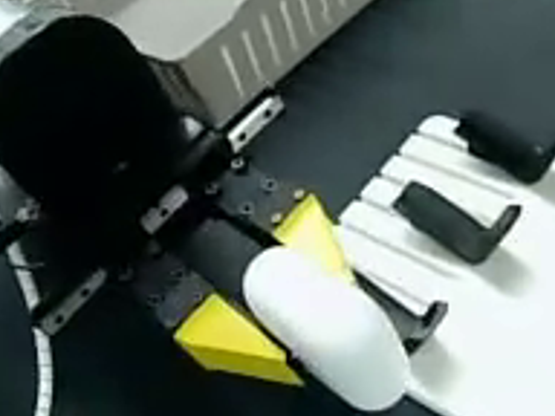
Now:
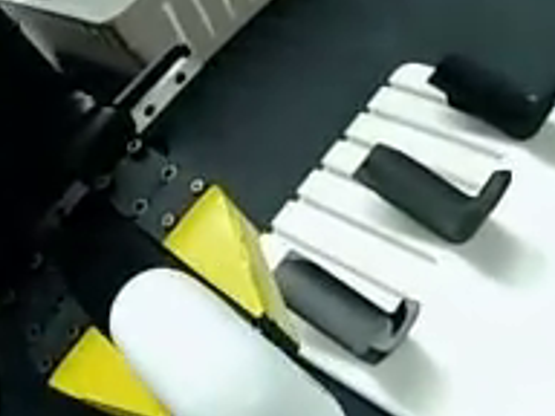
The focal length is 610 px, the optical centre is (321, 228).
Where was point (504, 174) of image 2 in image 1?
[515, 208]
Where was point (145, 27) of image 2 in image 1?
[207, 68]
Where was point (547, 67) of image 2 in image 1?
[552, 124]
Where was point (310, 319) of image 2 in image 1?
hidden
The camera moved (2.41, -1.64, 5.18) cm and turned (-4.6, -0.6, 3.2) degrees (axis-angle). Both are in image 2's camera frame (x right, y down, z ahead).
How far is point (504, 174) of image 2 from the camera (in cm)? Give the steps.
Match in image 1: (515, 208)
Lens distortion: too large to triangulate
Depth: about 21.5 cm
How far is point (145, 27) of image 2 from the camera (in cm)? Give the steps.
Match in image 1: (207, 68)
Lens distortion: too large to triangulate
Depth: about 34.2 cm
